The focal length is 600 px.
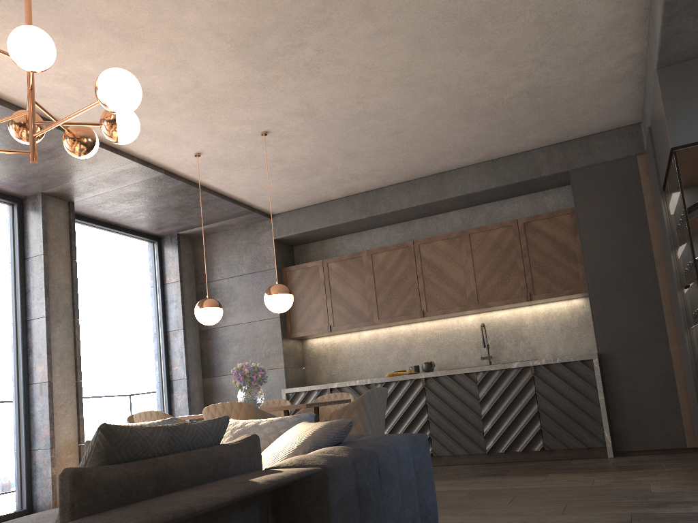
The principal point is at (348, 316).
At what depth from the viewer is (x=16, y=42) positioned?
2.54 m

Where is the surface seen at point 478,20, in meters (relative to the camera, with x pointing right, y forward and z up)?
(0.82, 3.81, 1.88)

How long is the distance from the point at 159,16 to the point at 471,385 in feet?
13.9

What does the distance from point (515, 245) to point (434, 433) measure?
6.90ft

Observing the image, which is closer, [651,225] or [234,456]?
[234,456]

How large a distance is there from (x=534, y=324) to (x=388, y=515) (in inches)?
176

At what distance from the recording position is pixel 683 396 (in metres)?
5.32

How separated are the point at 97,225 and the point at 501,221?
176 inches

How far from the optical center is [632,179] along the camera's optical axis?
18.5 ft

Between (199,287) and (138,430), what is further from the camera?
(199,287)

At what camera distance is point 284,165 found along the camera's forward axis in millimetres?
5803

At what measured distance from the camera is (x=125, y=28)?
11.6 ft

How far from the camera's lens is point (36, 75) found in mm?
3909

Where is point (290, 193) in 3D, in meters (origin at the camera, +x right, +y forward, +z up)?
(-0.64, 6.59, 1.35)

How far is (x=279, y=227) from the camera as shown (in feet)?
23.7

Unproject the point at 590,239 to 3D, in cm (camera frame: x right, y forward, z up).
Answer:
(230, 574, 74)

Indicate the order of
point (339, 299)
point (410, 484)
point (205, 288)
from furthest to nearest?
point (205, 288), point (339, 299), point (410, 484)

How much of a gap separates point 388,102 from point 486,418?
10.3 feet

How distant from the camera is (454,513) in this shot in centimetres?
378

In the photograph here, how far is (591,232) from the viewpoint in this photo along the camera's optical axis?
18.8ft

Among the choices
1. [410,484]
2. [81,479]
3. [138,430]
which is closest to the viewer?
[81,479]

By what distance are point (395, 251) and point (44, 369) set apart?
3.72 meters

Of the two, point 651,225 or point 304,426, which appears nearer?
point 304,426
